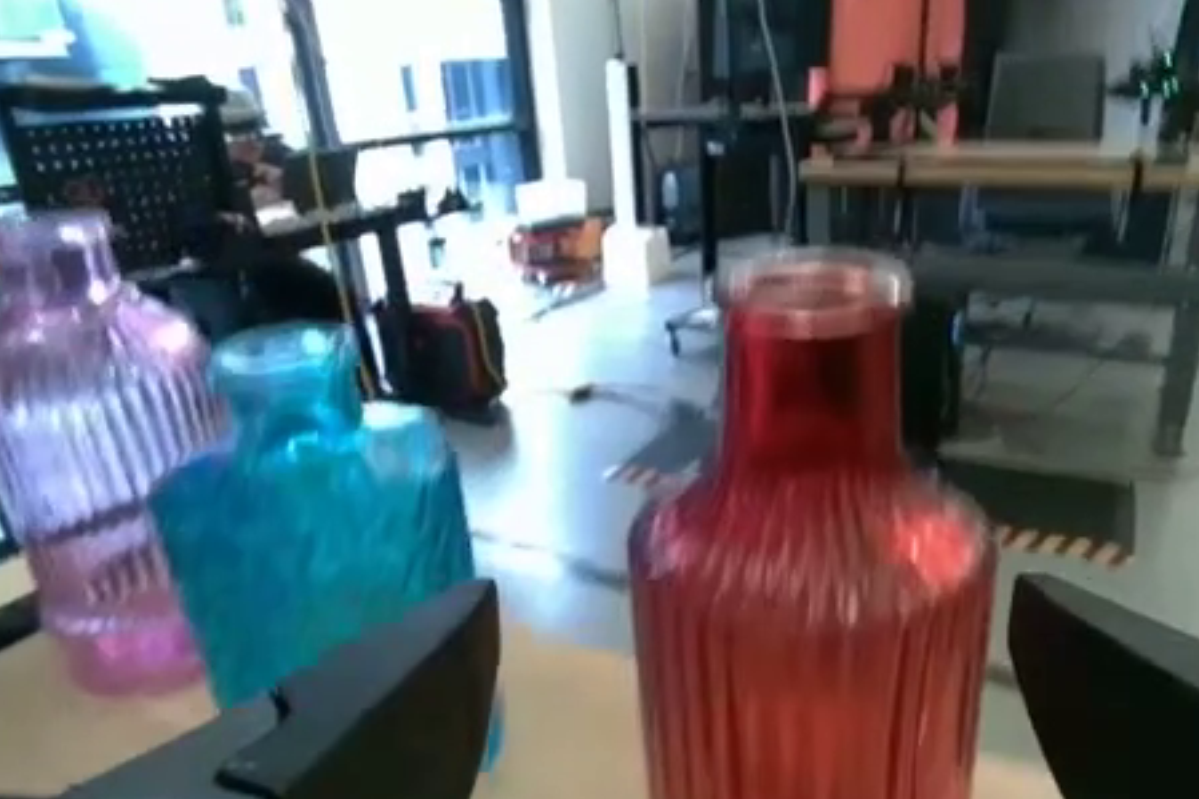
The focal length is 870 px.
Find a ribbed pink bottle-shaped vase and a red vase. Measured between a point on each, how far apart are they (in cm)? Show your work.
Ribbed pink bottle-shaped vase: at (92, 410), depth ≈ 22.5 cm
Red vase: at (810, 559), depth ≈ 12.0 cm
Gap across the image ≈ 17.4 cm
Depth gap = 22.5 - 12.0 = 10.5 cm
Distance = √(gap across the image² + depth gap²) = √(17.4² + 10.5²) = 20.3 cm
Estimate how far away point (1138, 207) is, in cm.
292.1
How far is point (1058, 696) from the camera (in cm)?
9.4
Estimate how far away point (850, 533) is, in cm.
12.2
